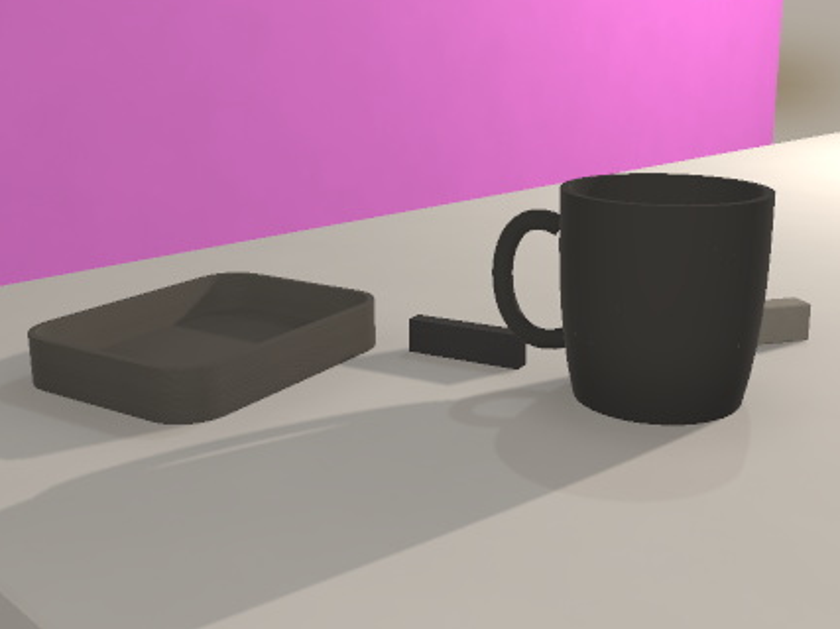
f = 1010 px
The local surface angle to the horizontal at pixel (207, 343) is 0 degrees.
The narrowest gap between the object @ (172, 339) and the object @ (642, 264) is 3.2 inches.
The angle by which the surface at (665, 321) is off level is 86 degrees.
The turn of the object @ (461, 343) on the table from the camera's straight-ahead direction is 60 degrees.
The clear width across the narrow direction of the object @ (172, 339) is 4.5 inches.
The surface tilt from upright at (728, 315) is 4 degrees.
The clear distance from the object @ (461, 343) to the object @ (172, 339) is 0.8 inches.
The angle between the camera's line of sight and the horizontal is 16 degrees.
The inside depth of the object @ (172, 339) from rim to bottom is 0.9 inches.
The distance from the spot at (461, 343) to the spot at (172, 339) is 6.4 inches.
